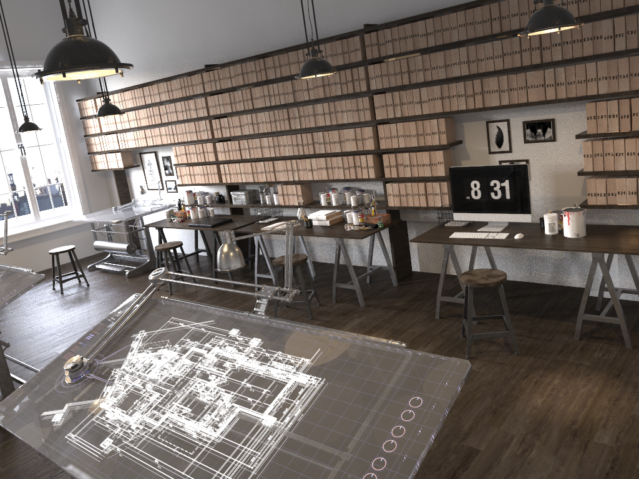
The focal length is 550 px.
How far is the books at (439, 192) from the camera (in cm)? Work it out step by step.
Endpoints: (439, 182), (442, 206)
Physical size ≈ 21.5 cm
Size in pixels = √((442 − 439)² + (206 − 182)²) = 24 px
Depth = focal length × physical size ÷ size in pixels = 550 × 21.5 ÷ 24 = 492.7 cm
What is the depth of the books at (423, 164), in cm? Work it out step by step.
Endpoints: (422, 152), (425, 176)
Physical size ≈ 22.1 cm
Size in pixels = √((425 − 422)² + (176 − 152)²) = 24 px
Depth = focal length × physical size ÷ size in pixels = 550 × 22.1 ÷ 24 = 506.5 cm
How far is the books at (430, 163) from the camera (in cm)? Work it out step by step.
Endpoints: (429, 151), (431, 175)
Physical size ≈ 21.8 cm
Size in pixels = √((431 − 429)² + (175 − 151)²) = 24 px
Depth = focal length × physical size ÷ size in pixels = 550 × 21.8 ÷ 24 = 499.6 cm
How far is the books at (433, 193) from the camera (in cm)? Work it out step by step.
Endpoints: (434, 182), (436, 206)
Physical size ≈ 22.5 cm
Size in pixels = √((436 − 434)² + (206 − 182)²) = 24 px
Depth = focal length × physical size ÷ size in pixels = 550 × 22.5 ÷ 24 = 515.6 cm
